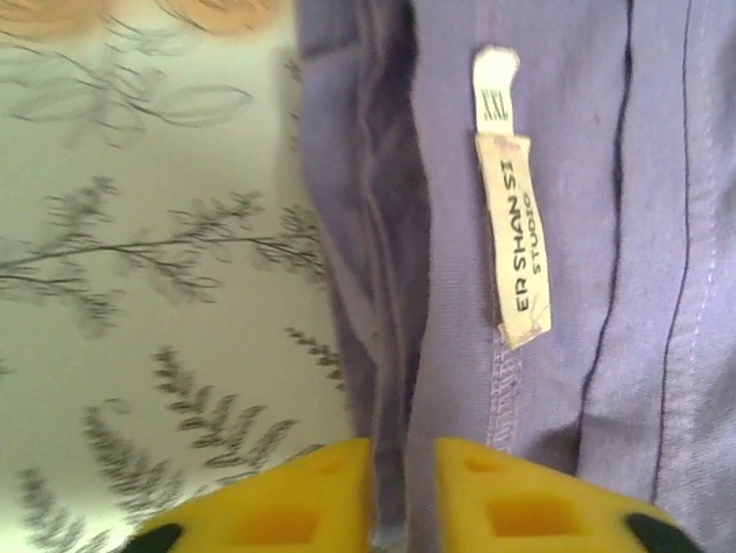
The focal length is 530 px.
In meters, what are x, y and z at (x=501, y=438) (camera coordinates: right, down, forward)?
(0.028, 0.034, 0.111)

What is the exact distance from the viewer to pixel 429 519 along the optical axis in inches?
4.12

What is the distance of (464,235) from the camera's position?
0.105 m

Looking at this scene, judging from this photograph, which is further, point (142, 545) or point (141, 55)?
point (141, 55)

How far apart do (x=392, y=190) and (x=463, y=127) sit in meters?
0.022

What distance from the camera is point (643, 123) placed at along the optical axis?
124 millimetres

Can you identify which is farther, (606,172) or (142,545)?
(606,172)

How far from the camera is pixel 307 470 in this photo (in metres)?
0.079

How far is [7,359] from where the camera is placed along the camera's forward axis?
0.117 metres

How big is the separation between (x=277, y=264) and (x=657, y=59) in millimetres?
105

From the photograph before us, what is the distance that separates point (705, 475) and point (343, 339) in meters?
0.097

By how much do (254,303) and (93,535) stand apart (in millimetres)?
61

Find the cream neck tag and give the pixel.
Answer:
[512, 253]

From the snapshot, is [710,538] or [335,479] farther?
[710,538]

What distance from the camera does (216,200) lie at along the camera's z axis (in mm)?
124

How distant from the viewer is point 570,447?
0.126 m

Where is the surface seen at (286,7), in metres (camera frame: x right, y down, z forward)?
(-0.019, -0.064, 0.126)

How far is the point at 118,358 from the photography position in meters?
0.120
